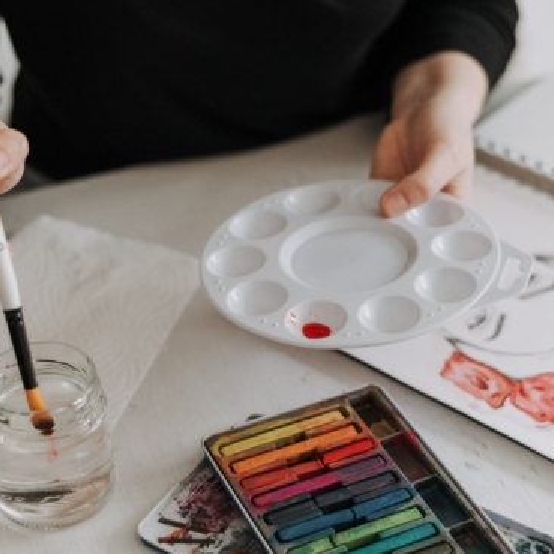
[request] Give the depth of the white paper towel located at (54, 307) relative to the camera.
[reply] The white paper towel located at (54, 307) sits about 88.3 centimetres away.
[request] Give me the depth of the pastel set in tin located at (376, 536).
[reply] I'd estimate 72.1 centimetres.
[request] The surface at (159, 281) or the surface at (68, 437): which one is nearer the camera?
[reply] The closer one is the surface at (68, 437).
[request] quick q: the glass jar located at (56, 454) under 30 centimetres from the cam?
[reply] no
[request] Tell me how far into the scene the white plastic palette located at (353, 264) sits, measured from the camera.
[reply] 84.9 centimetres from the camera.
